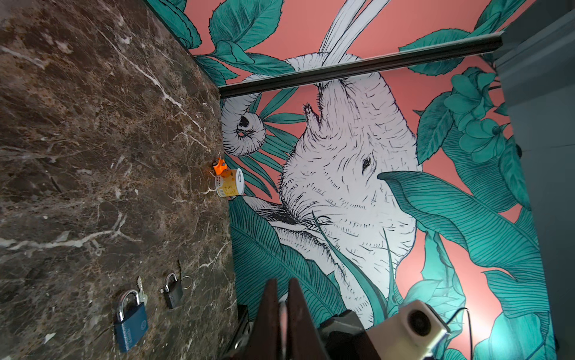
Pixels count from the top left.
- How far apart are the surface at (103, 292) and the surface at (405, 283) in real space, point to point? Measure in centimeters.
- Approx. 76.7 centimeters
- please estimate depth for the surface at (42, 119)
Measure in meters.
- Approx. 0.200 meters
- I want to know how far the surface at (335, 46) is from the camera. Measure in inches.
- Approx. 24.4 inches
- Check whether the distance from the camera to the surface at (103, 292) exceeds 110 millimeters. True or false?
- True
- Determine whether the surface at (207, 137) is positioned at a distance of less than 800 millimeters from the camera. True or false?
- True
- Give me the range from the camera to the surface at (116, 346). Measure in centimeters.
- Approx. 24.7 centimeters
